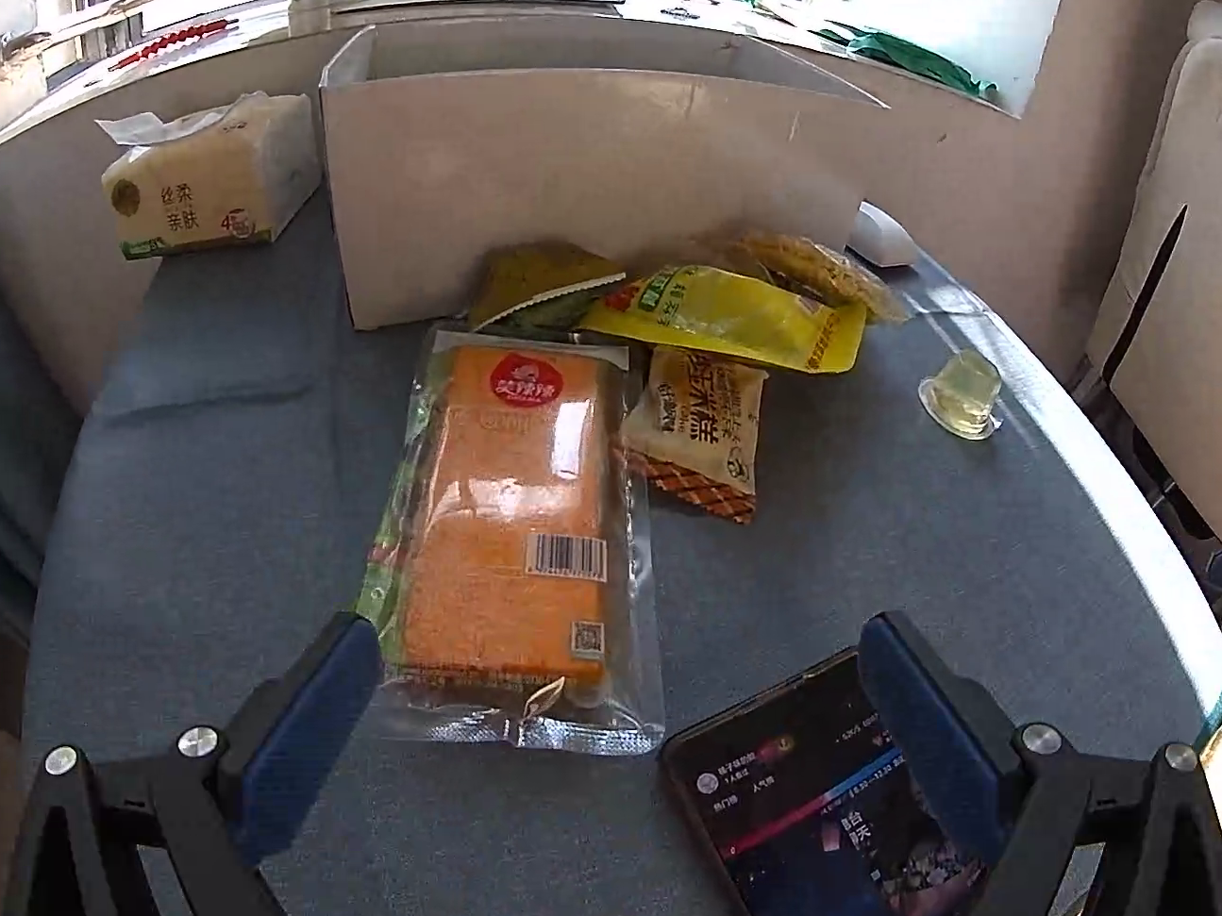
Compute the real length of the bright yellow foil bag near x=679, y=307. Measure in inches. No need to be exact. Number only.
4
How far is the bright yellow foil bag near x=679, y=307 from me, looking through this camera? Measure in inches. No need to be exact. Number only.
9
